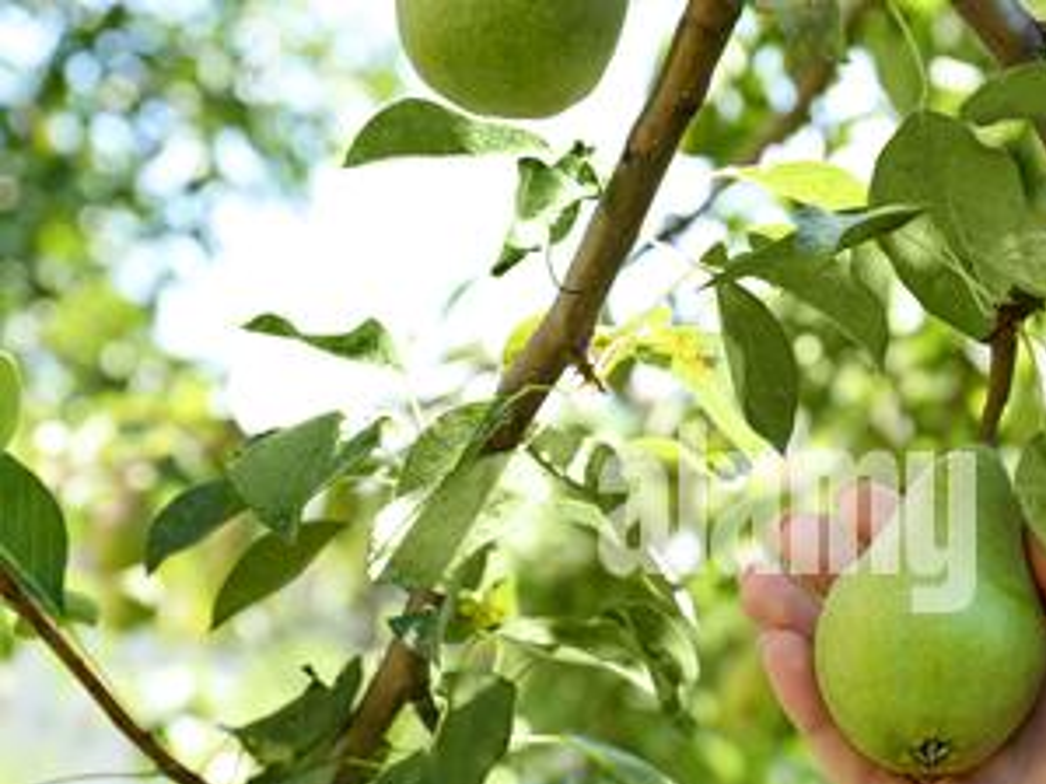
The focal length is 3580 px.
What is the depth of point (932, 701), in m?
0.934
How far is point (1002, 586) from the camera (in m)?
0.954
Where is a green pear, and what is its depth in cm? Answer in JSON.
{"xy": [935, 624], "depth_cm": 93.0}
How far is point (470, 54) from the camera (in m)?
0.941
